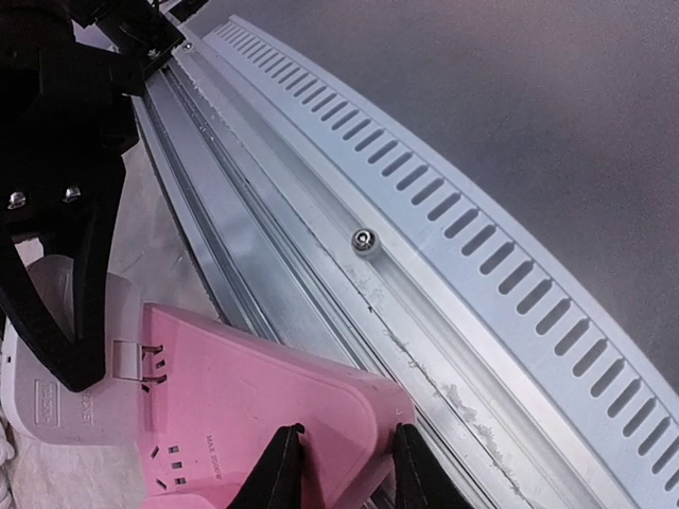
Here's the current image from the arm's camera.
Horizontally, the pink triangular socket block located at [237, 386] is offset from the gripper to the left.
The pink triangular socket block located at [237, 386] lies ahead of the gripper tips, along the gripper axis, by 20 millimetres.
